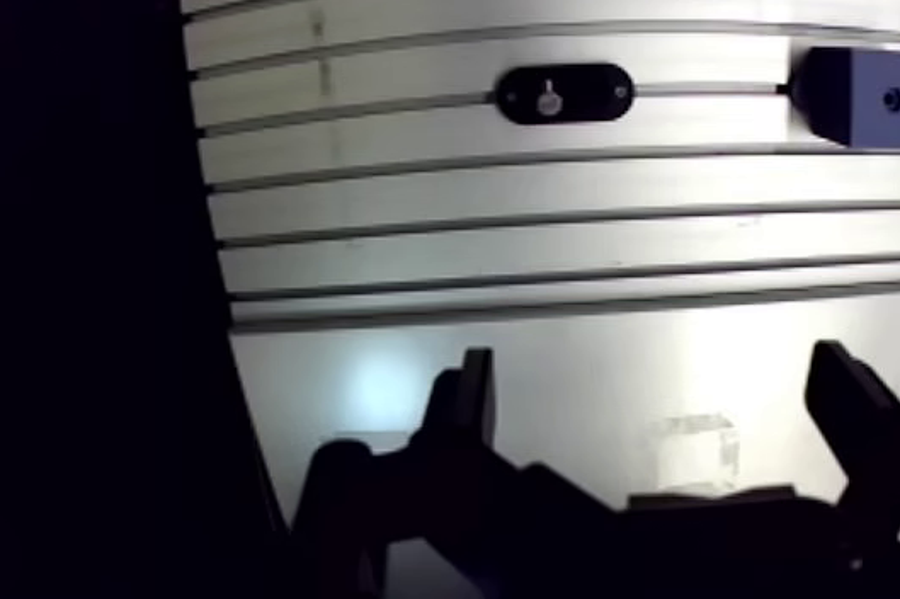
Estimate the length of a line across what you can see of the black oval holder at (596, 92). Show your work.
True span ≈ 4.5 cm
Edges: (559, 65), (562, 123)
Span in the image = √((562 − 559)² + (123 − 65)²) = 58 px
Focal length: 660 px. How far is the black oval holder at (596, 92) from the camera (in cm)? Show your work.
Distance from the camera = focal length × true span ÷ span in the image = 660 × 4.5 ÷ 58 = 51.2 cm
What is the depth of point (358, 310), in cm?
54.6
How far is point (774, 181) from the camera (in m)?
0.513
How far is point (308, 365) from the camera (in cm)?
54.8
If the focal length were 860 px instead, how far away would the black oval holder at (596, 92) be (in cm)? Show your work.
Distance from the camera = focal length × true span ÷ span in the image = 860 × 4.5 ÷ 58 = 66.7 cm
